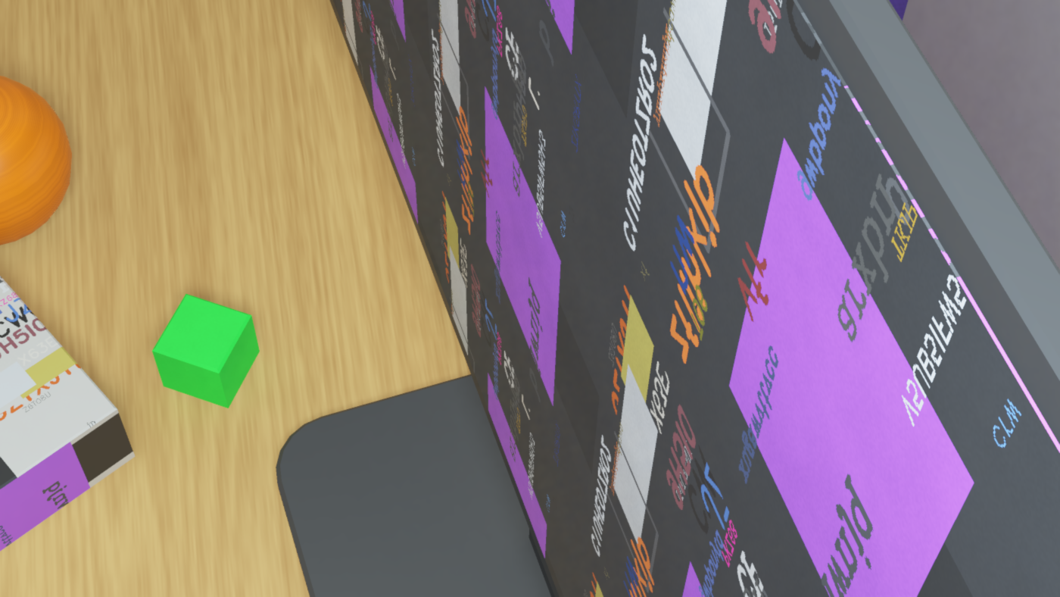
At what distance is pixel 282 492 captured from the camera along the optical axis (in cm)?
68.6

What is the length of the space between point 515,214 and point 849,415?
0.734 ft

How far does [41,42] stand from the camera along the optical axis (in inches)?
32.86

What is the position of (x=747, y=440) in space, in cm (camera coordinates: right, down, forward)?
(4.2, 2.7, 32.2)

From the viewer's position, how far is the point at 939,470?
0.238 meters

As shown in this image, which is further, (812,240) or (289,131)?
(289,131)

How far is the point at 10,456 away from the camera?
2.154 ft

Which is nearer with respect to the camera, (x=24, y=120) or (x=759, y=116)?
(x=759, y=116)

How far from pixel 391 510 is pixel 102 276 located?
0.184 m

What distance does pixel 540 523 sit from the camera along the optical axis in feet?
1.894

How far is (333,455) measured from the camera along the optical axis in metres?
0.694

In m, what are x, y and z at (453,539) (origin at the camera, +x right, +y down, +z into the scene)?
(-0.031, 0.098, 0.674)

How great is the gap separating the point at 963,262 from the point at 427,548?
0.479 m

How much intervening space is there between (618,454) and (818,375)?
0.163m

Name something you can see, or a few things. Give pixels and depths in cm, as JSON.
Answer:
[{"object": "block", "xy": [206, 350], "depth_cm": 69.7}]

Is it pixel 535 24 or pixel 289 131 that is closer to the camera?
pixel 535 24

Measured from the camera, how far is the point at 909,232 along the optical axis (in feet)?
0.743

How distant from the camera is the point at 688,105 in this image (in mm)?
303
